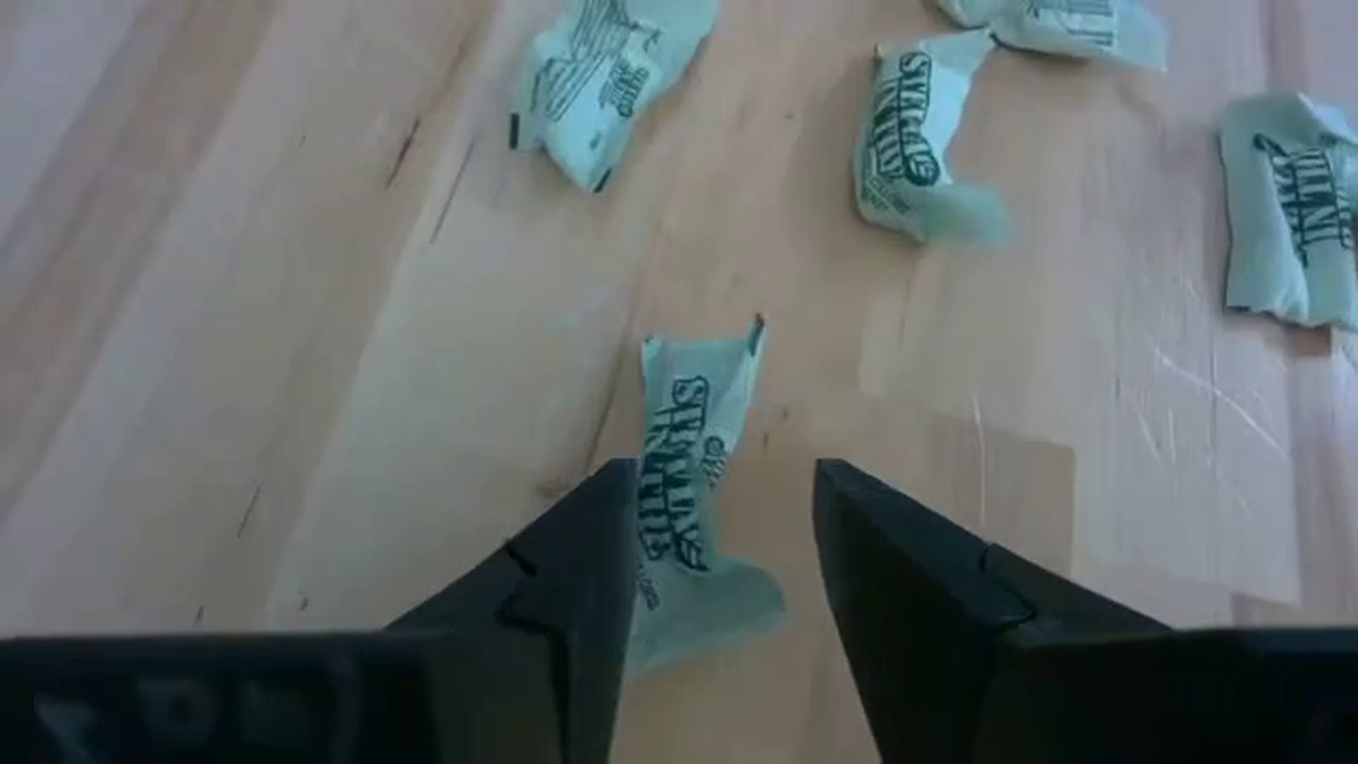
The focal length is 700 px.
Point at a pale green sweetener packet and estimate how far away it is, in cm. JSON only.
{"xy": [709, 601], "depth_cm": 11.3}
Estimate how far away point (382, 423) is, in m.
0.120
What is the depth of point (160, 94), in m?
0.137
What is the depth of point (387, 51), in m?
0.145
